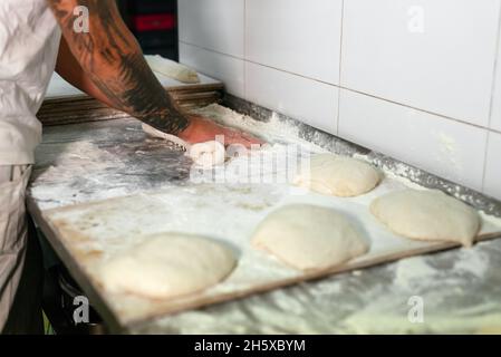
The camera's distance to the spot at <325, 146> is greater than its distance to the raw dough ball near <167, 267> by 0.6m.
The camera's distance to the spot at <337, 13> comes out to 2.1m.
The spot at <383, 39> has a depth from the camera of 2.0m.
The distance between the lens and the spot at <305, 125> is 2.2m.
